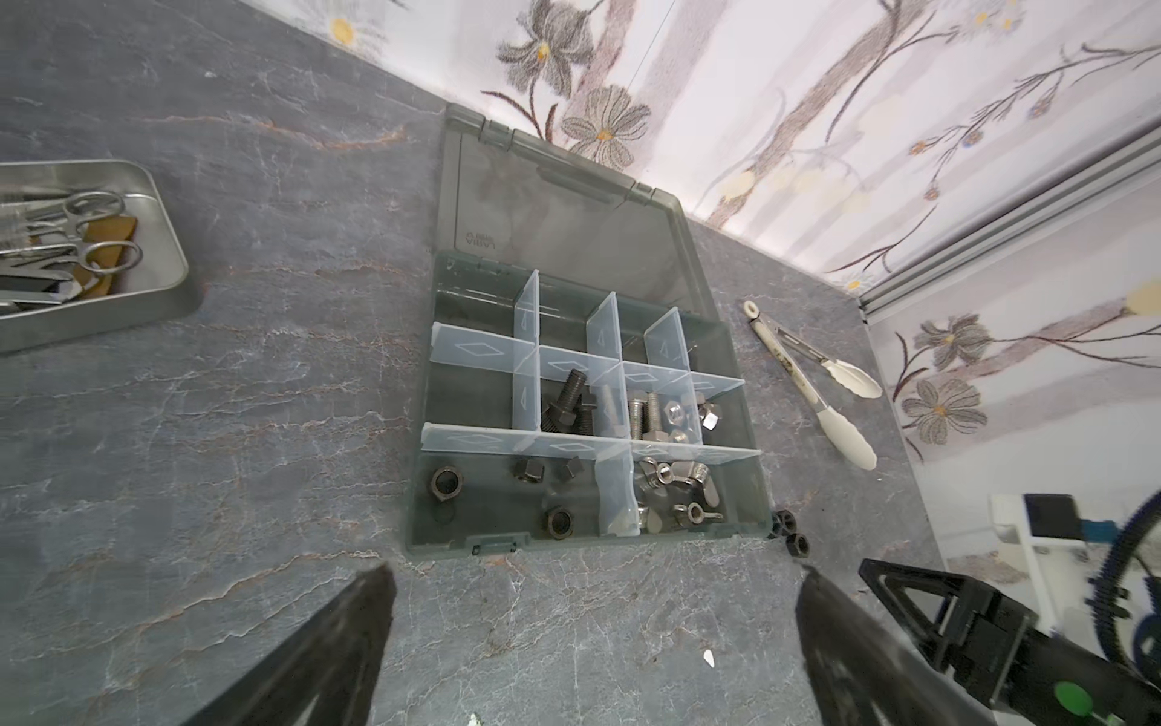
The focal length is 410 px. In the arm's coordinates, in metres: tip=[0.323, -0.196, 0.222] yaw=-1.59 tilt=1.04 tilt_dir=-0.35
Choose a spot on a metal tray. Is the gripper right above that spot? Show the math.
Metal tray: at (155, 291)
Where the gripper would land: (425, 591)
Error right in the image ≈ -0.174 m
Error up in the image ≈ 0.139 m
Image right, in the arm's axes = (cos(yaw), sin(yaw)) = (cos(-1.59), sin(-1.59)) = (-0.019, -1.000)
Image up, in the arm's axes = (-sin(yaw), cos(yaw)) = (1.000, -0.019)
Move = error right · image right + error up · image up = -0.174 · (-0.019, -1.000) + 0.139 · (1.000, -0.019) = (0.142, 0.171) m
Goal = tip + move = (0.323, -0.196) + (0.142, 0.171) = (0.465, -0.025) m
Length of the move = √(0.142² + 0.171²) = 0.222 m
Lined up (within 0.02 m)? 0.222 ≥ 0.02, so no
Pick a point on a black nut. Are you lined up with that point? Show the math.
Black nut: at (445, 485)
Where the gripper would land: (425, 591)
Error right in the image ≈ 0.000 m
Error up in the image ≈ 0.060 m
Image right, in the arm's axes = (cos(yaw), sin(yaw)) = (cos(-1.59), sin(-1.59)) = (-0.019, -1.000)
Image up, in the arm's axes = (-sin(yaw), cos(yaw)) = (1.000, -0.019)
Move = error right · image right + error up · image up = 0.000 · (-0.019, -1.000) + 0.060 · (1.000, -0.019) = (0.060, -0.001) m
Goal = tip + move = (0.323, -0.196) + (0.060, -0.001) = (0.383, -0.197) m
Length of the move = √(0.060² + (-0.001)²) = 0.060 m
Lined up (within 0.02 m)? 0.060 ≥ 0.02, so no
